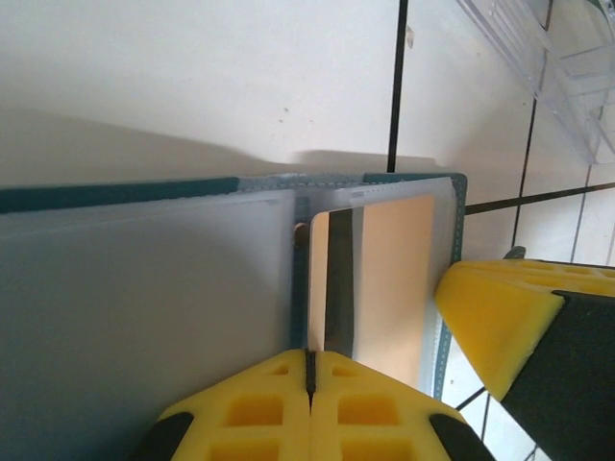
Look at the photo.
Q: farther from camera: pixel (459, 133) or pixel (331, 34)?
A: pixel (459, 133)
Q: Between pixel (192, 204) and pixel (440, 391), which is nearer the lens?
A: pixel (192, 204)
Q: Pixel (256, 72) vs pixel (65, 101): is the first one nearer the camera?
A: no
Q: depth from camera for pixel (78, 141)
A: 0.065 meters
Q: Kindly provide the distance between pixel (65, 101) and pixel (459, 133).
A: 0.123 meters
